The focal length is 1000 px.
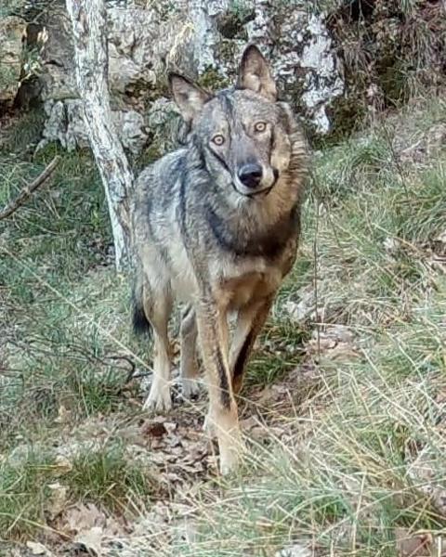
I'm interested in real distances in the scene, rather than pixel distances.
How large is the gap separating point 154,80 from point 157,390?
5.46 meters

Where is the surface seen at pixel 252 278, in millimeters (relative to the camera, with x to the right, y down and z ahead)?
(148, 2, 5074)

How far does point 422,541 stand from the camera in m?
3.10

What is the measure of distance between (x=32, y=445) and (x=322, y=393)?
1431 mm

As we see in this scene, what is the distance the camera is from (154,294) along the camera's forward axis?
20.4ft

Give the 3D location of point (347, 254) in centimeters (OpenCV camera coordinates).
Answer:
(83, -16, 672)

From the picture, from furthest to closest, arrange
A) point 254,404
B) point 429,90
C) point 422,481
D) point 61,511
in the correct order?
point 429,90 → point 254,404 → point 61,511 → point 422,481

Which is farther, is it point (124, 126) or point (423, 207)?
point (124, 126)

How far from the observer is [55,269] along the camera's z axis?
9906 mm

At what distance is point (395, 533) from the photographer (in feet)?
10.5

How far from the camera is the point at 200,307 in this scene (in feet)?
16.8

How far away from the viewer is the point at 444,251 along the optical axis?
629 cm

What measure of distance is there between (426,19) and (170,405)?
5600mm

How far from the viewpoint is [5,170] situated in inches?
424

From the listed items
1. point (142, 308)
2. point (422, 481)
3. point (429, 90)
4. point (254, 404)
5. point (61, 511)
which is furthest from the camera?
point (429, 90)

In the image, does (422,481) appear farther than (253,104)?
No

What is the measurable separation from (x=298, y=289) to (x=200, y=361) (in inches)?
36.1

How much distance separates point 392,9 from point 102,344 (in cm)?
514

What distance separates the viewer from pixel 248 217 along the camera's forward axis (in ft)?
16.5

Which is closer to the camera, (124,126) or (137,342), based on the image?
(137,342)

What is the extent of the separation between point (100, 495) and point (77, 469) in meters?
0.17

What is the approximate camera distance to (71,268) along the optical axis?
993cm

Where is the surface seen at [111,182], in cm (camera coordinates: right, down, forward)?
(-99, -85, 890)
